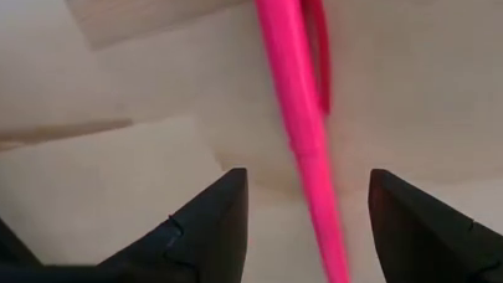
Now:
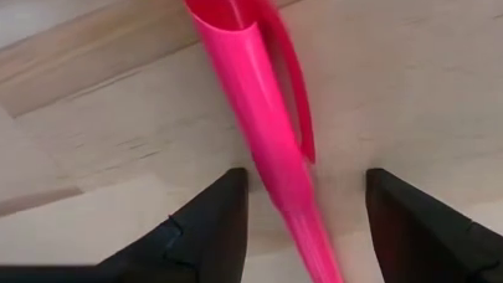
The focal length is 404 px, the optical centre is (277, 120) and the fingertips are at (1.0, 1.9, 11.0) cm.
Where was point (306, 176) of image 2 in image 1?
[321, 135]
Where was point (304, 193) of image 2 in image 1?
[318, 151]
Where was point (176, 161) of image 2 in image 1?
[216, 105]
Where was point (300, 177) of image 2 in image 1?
[316, 135]
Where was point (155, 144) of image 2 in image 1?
[200, 87]
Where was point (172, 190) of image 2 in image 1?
[208, 131]
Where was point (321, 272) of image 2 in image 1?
[325, 236]
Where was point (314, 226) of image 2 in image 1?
[324, 187]
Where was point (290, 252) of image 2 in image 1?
[299, 210]
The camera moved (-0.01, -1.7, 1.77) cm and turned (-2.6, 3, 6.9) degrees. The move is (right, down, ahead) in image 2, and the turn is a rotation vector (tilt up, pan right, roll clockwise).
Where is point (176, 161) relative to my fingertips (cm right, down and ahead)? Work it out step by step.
Match in image 1: (216, 105)
Lens distortion: small
Corrected for the turn = (216, 105) rotated by (2.6, -3, -6.9) degrees = (192, 95)
Shift in y = 95 − 161 = -66 px
Pixels from centre = 95 − 120 = -25 px
Depth = (focal length × move down − pixels from centre × move ahead) ÷ shift = (404 × (-1.7) − (-25) × 1.77) ÷ (-66) = (-686.8 − (-44.25)) ÷ (-66) = -642.55 ÷ (-66) = 9.7 cm
Right of the camera = (x − centre x) × depth ÷ focal length = (176 − 277) × 9.7 ÷ 404 = -2.4 cm
Down from the camera = (y − centre y) × depth ÷ focal length = (161 − 120) × 9.7 ÷ 404 = 1.0 cm
Offset = (right, down, depth) − fingertips = (-2.4, 1.0, 9.7) − (1.0, 1.9, 11.0) = (-3.4, -0.9, -1.3) cm
Between the fingers? maybe
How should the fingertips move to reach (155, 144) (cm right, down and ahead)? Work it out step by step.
Match in image 1: (200, 87)
Lens distortion: small
Corrected for the turn = (200, 87) rotated by (2.6, -3, -6.9) degrees = (173, 79)
Shift in y = 79 − 144 = -65 px
Pixels from centre = 79 − 120 = -41 px
Depth = (focal length × move down − pixels from centre × move ahead) ÷ shift = (404 × (-1.7) − (-41) × 1.77) ÷ (-65) = (-686.8 − (-72.57)) ÷ (-65) = -614.23 ÷ (-65) = 9.4 cm
Right of the camera = (x − centre x) × depth ÷ focal length = (155 − 277) × 9.4 ÷ 404 = -2.8 cm
Down from the camera = (y − centre y) × depth ÷ focal length = (144 − 120) × 9.4 ÷ 404 = 0.6 cm
Offset = (right, down, depth) − fingertips = (-2.8, 0.6, 9.4) − (1.0, 1.9, 11.0) = (-3.8, -1.3, -1.6) cm
Between the fingers? maybe
